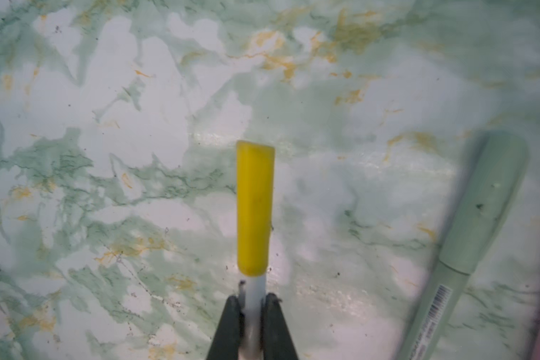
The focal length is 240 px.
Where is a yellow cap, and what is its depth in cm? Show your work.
Position in the image: (255, 259)
Opposite edges: (237, 208), (271, 208)
Apparent span = 271 − 237 = 34 px
Physical span ≈ 1.0 cm
Depth = focal length × physical span / apparent span = 240 × 1.0 / 34 = 7.1 cm
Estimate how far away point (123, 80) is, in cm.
16.6
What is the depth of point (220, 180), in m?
0.150
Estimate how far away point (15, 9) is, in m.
0.192
